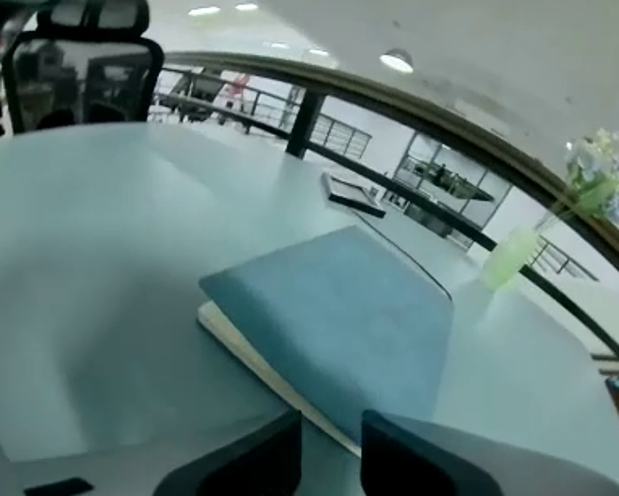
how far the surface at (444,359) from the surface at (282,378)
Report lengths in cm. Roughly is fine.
13 cm

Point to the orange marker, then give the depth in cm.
I can't see the orange marker here.

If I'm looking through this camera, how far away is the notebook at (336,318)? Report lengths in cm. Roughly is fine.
16 cm

